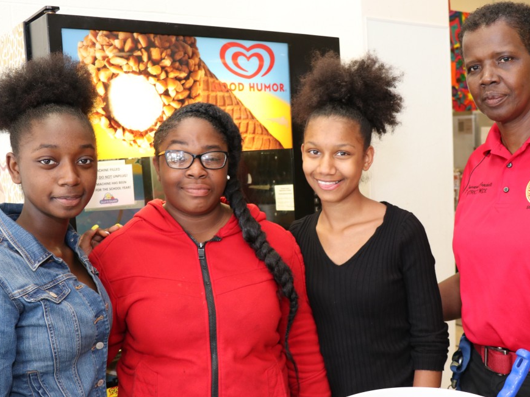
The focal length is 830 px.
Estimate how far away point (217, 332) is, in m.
1.706
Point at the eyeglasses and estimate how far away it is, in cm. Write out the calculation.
Position in the image: (203, 158)
Edge pixels: (157, 156), (227, 160)
Size in pixels = √((227 − 157)² + (160 − 156)²) = 70 px
Real size ≈ 14.9 cm
Distance from the camera = focal length × real size ÷ size in pixels = 830 × 14.9 ÷ 70 = 176.7 cm
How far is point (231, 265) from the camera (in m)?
1.772
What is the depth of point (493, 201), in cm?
181.4
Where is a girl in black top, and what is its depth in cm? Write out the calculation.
Position in the image: (363, 240)
Edge pixels: (331, 53), (390, 386)
Size in pixels = √((390 − 331)² + (386 − 53)²) = 338 px
Real size ≈ 77.8 cm
Distance from the camera = focal length × real size ÷ size in pixels = 830 × 77.8 ÷ 338 = 191.0 cm
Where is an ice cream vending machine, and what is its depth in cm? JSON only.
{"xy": [152, 94], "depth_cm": 205.0}
